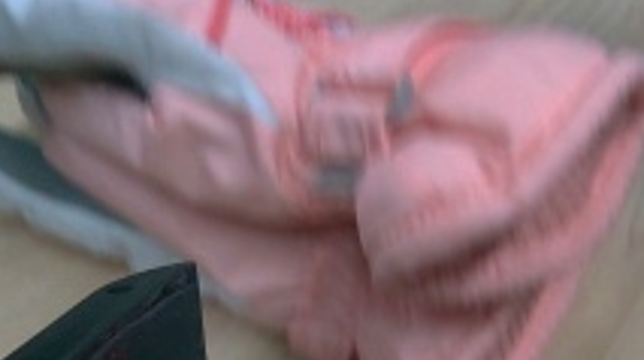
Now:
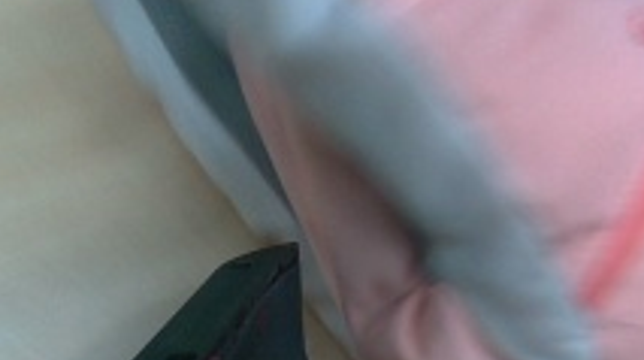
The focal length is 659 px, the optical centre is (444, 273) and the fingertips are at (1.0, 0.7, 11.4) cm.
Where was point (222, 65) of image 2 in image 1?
[36, 157]
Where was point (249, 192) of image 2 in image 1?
[88, 231]
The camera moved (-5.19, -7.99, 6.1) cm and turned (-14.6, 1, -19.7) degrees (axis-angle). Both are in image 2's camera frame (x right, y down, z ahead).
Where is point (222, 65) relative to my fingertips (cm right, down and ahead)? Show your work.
Match in image 1: (36, 157)
Lens distortion: small
Corrected for the turn = (36, 157) rotated by (14.6, -1, 19.7) degrees = (75, -184)
Parallax in y = -184 - 65 = -249 px
Pixels from centre = -184 - 273 = -457 px
Depth = (focal length * move down - pixels from centre * move ahead) / parallax = (659 * (-7.99) - (-457) * 6.1) / (-249) = (-5265.41 - (-2787.7)) / (-249) = -2477.71 / (-249) = 10.0 cm
Right of the camera = (x - centre x) * depth / focal length = (222 - 444) * 10.0 / 659 = -3.4 cm
Down from the camera = (y - centre y) * depth / focal length = (65 - 273) * 10.0 / 659 = -3.2 cm
Offset = (right, down, depth) - fingertips = (-3.4, -3.2, 10.0) - (1.0, 0.7, 11.4) = (-4.4, -3.9, -1.4) cm
Would the fingertips close on that exact spot? no
